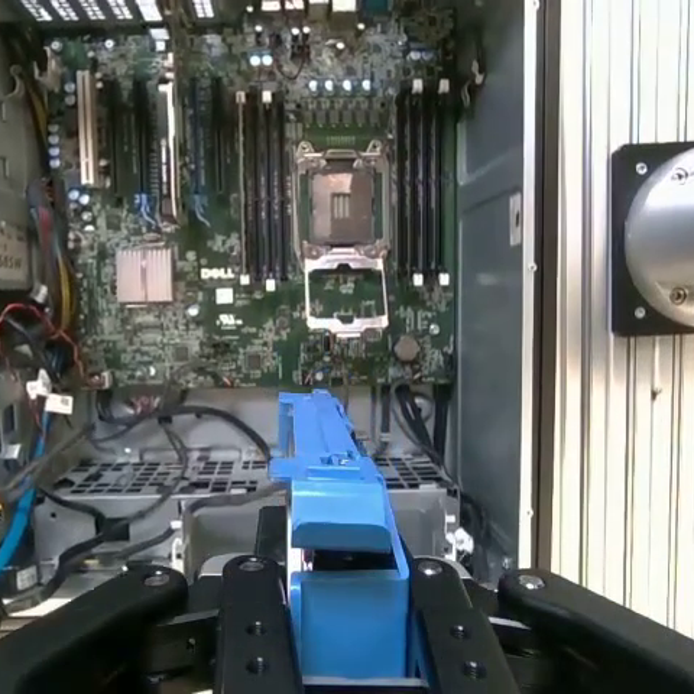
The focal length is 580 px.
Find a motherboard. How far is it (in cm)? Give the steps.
Position in the image: (252, 169)
Endpoints: (67, 200), (453, 194)
Size in pixels = √((453 - 67)² + (200 - 194)²) = 386 px
Real size ≈ 30.9 cm
Depth = focal length × real size / size in pixels = 580 × 30.9 / 386 = 46.4 cm
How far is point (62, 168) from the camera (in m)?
0.455
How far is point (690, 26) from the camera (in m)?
0.478
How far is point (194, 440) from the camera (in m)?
0.494
